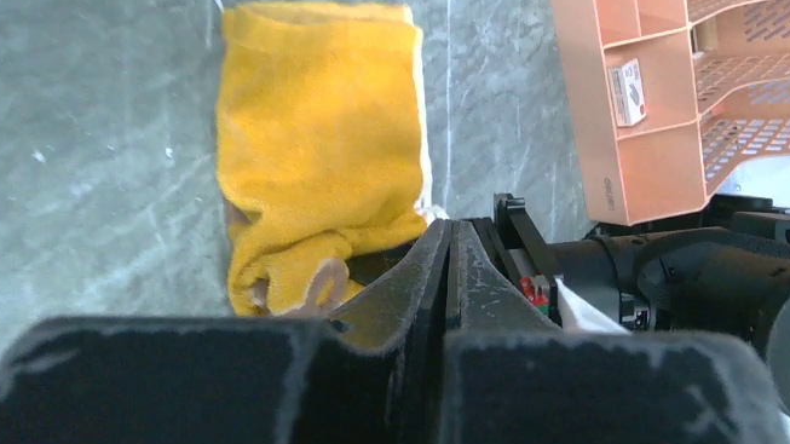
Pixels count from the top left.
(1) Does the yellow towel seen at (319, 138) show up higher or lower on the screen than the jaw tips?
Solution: Higher
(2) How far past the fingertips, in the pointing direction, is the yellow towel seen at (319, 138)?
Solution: ~0.103 m
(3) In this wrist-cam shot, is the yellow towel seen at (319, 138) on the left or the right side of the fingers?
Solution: Left
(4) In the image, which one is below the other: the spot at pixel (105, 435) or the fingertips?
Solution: The spot at pixel (105, 435)
